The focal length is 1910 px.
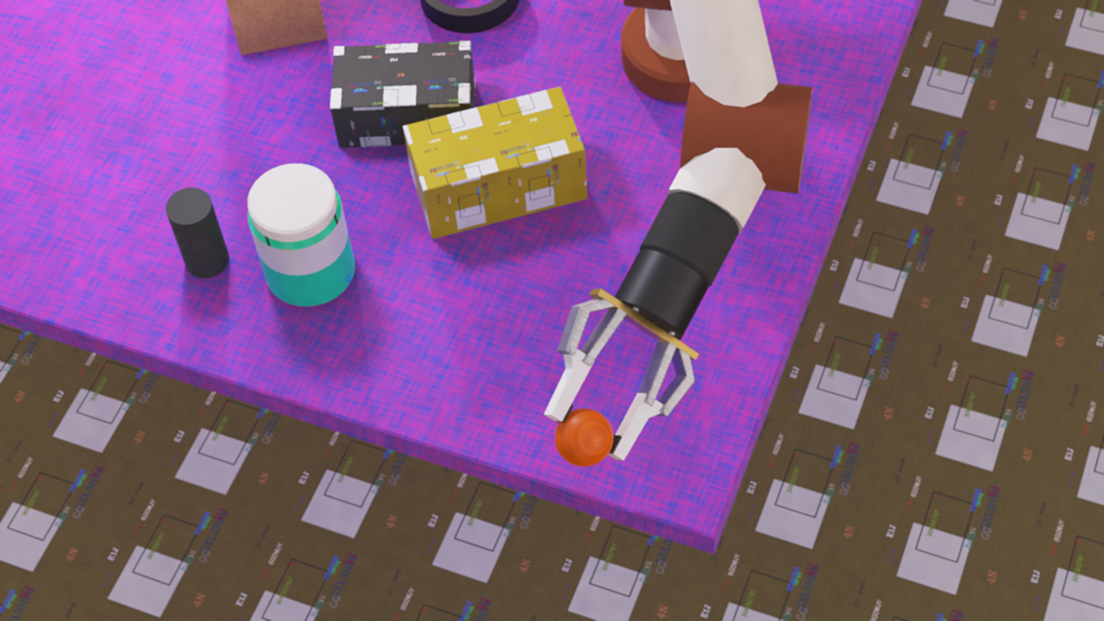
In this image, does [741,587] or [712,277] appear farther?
[741,587]

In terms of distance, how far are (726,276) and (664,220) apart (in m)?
0.207

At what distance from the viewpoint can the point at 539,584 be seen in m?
2.330

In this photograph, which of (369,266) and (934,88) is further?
(934,88)

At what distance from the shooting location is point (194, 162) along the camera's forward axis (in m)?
1.693

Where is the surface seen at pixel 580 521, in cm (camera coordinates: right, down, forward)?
(3.6, 26.3, 237.5)

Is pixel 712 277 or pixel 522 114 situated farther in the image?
pixel 522 114

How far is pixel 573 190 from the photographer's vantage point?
5.360 ft

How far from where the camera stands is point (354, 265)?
1611 millimetres

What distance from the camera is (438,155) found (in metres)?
1.596

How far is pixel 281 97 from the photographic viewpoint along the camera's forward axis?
173.0 cm

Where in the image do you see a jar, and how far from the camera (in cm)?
[300,235], 151.7 cm

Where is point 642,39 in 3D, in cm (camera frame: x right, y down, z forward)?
(8.1, -24.2, 170.1)

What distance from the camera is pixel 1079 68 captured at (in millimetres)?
2736

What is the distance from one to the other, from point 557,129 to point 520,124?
33 mm

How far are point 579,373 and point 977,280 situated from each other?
1.291m

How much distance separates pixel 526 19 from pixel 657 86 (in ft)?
0.518

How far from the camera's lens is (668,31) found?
165.9 centimetres
